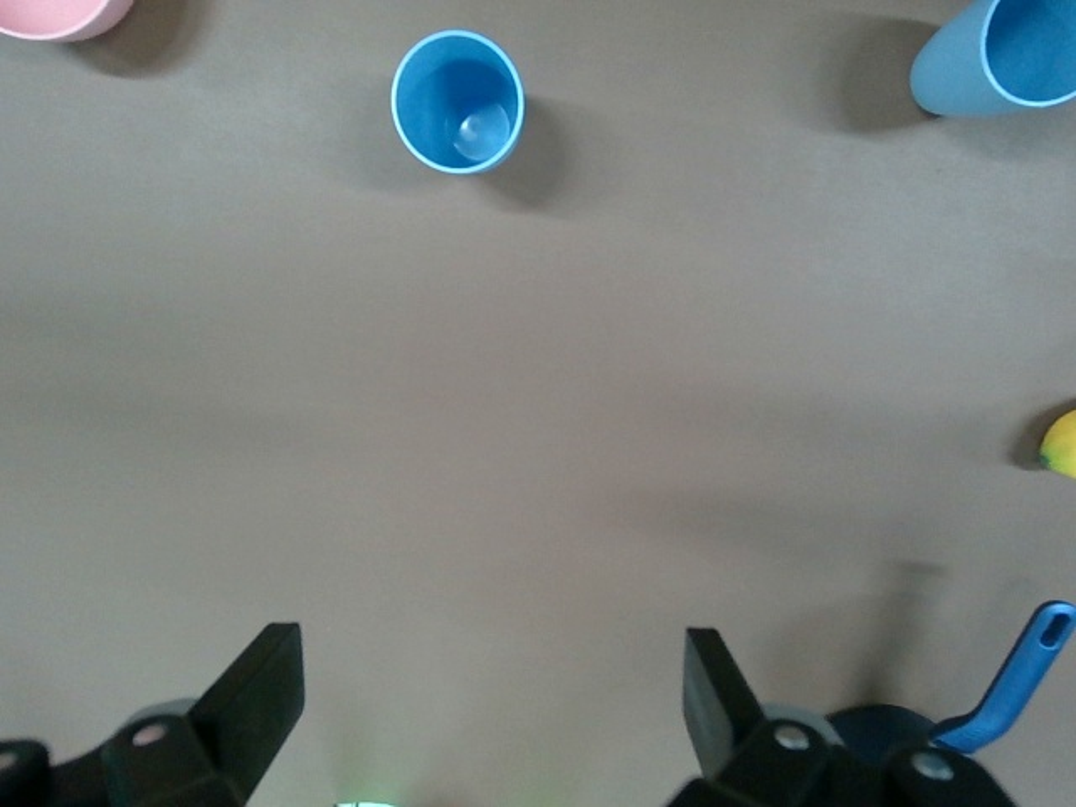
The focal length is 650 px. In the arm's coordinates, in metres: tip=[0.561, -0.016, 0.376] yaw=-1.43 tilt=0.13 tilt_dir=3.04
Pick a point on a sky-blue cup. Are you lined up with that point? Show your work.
Sky-blue cup: at (458, 88)
Spot straight below the gripper: (538, 370)
Gap right in the picture ≈ -0.053 m
Gap up in the picture ≈ 0.206 m
Picture right, in the arm's axes = (cos(yaw), sin(yaw)) = (cos(-1.43), sin(-1.43)) = (0.140, -0.990)
Picture up, in the arm's axes = (-sin(yaw), cos(yaw)) = (0.990, 0.140)
Move = gap right · picture right + gap up · picture up = -0.053 · (0.140, -0.990) + 0.206 · (0.990, 0.140) = (0.197, 0.081) m
New position = tip + move = (0.561, -0.016) + (0.197, 0.081) = (0.758, 0.065) m
Length of the move = √(0.197² + 0.081²) = 0.213 m
Lined up (within 0.02 m)? 0.213 ≥ 0.02, so no
